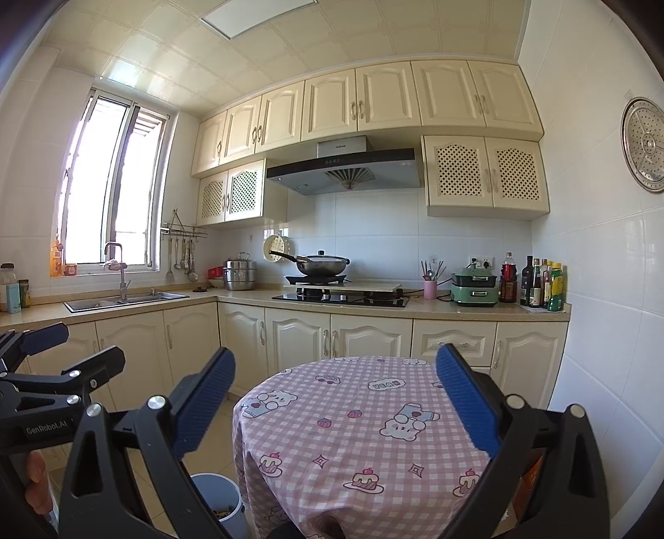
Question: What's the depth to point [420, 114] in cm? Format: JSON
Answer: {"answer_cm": 118.9}

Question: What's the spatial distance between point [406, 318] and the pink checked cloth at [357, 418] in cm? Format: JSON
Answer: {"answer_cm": 76.9}

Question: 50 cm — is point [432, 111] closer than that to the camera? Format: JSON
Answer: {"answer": false}

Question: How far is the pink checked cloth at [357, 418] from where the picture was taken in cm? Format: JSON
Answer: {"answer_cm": 44.6}

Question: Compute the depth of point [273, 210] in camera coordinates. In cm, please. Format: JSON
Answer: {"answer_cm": 186.3}

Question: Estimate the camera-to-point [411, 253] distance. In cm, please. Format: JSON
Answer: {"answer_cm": 168.7}

